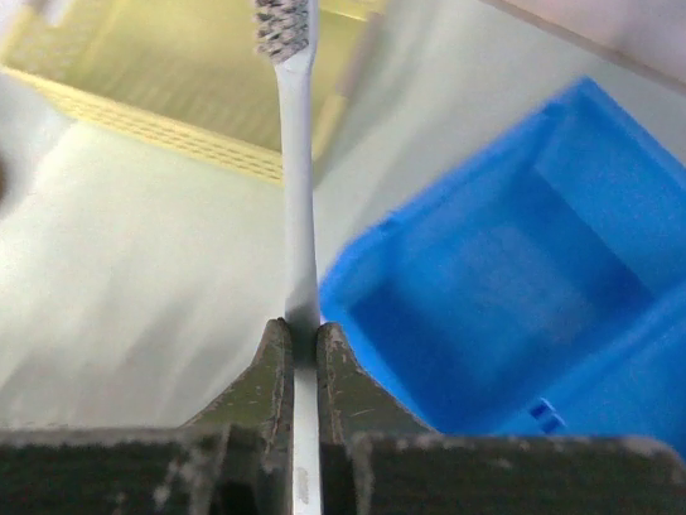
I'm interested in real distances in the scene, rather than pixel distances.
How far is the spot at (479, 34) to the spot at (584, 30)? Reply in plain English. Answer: The segment joining the spot at (479, 34) and the spot at (584, 30) has a length of 10 centimetres.
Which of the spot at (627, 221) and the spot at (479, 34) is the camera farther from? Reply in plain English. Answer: Of the spot at (627, 221) and the spot at (479, 34), the camera is farther from the spot at (479, 34).
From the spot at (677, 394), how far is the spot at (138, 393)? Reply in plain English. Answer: The vector from the spot at (677, 394) to the spot at (138, 393) has a length of 42 centimetres.
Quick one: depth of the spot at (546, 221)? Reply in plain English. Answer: The spot at (546, 221) has a depth from the camera of 46 centimetres.
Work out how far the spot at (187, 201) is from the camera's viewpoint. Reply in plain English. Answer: The estimated depth of the spot at (187, 201) from the camera is 48 centimetres.
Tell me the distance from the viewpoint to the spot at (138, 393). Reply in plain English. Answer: The camera sees the spot at (138, 393) at a depth of 44 centimetres.
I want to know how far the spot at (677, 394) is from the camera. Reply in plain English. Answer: The spot at (677, 394) sits 42 centimetres from the camera.
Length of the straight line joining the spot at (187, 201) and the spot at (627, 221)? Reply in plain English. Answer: Measured point to point, the spot at (187, 201) and the spot at (627, 221) are 36 centimetres apart.
